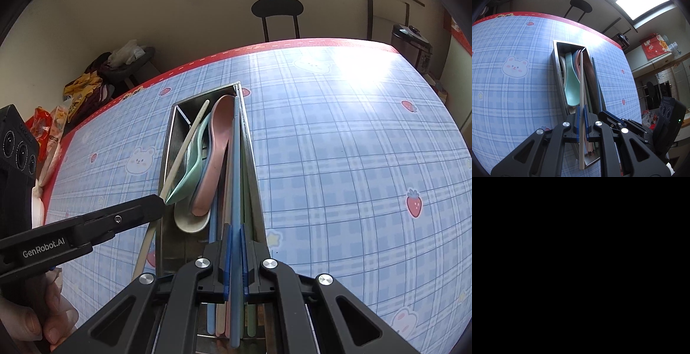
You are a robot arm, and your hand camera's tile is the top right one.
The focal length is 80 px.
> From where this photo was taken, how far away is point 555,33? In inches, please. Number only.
8.8
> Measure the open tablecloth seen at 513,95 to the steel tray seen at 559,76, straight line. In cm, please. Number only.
10.2
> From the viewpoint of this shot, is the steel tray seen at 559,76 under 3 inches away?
no
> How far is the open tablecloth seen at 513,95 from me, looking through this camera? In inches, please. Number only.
4.8
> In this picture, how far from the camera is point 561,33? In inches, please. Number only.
9.3
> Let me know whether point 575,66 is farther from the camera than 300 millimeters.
no
